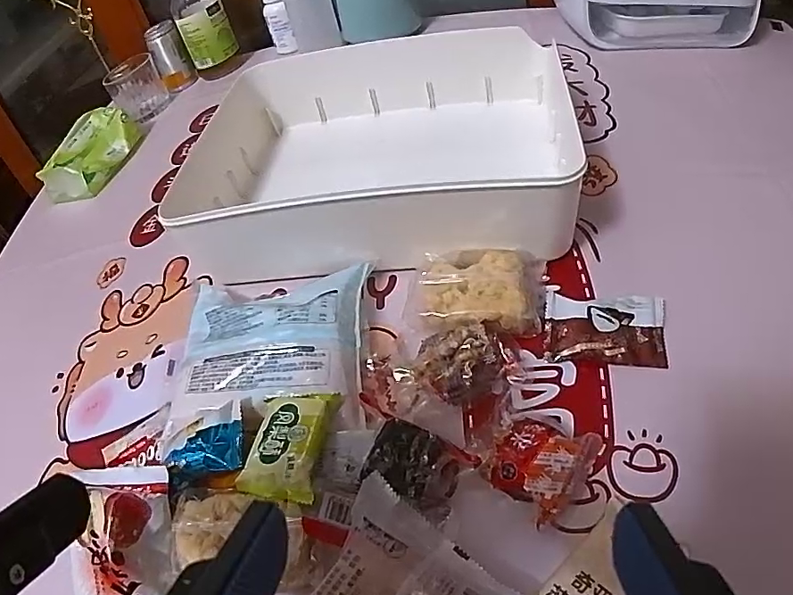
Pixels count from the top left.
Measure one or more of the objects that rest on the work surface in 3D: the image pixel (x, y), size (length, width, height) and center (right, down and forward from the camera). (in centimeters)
- clear plastic snack package: [531, 460], [5.5, 5.1, 3.4], [7.8, 8.8, 27.8] cm
- clear plastic snack package: [466, 363], [6.0, 4.5, 3.1], [4.3, 4.2, 32.8] cm

